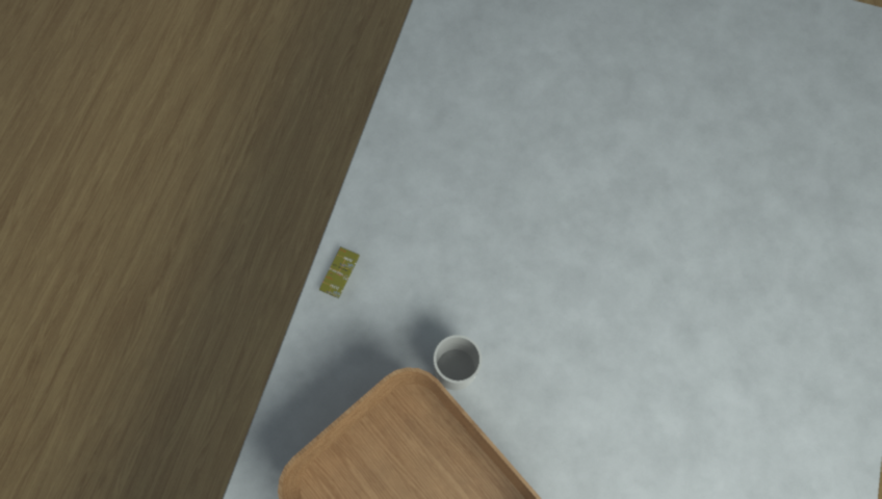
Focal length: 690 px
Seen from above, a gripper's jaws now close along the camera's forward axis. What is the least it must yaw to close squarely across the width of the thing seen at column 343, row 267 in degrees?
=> 67
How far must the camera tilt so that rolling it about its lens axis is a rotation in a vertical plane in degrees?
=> 72
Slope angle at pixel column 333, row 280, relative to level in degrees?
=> 0
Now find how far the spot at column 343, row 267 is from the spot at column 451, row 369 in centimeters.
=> 24.2
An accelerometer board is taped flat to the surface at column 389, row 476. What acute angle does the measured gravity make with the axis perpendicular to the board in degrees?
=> 0
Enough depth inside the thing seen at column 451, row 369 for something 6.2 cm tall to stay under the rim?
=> yes
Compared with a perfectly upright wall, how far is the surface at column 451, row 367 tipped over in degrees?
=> 90
